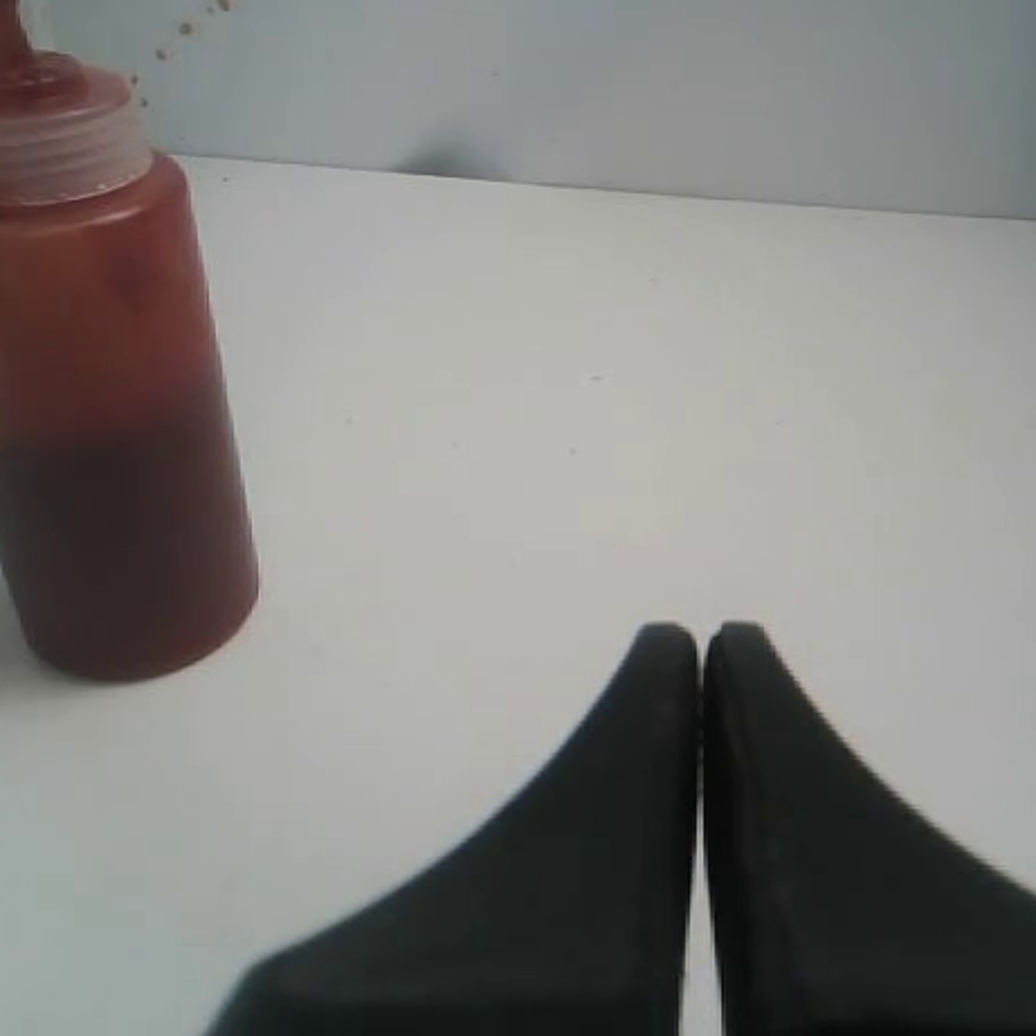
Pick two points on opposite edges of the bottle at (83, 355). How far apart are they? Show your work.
Actual size ≈ 18.8 cm
Endpoints: (26, 36), (141, 678)
Size in the image = sqrt((141 - 26)^2 + (678 - 36)^2) = 652 px
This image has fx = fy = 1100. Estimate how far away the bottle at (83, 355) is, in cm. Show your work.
Distance from the camera = focal length * actual size / size in the image = 1100 * 18.8 / 652 = 31.7 cm
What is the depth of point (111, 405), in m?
0.301
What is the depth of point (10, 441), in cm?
29.9
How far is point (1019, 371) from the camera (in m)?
0.574
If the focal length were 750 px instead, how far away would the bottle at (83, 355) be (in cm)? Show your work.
Distance from the camera = focal length * actual size / size in the image = 750 * 18.8 / 652 = 21.6 cm
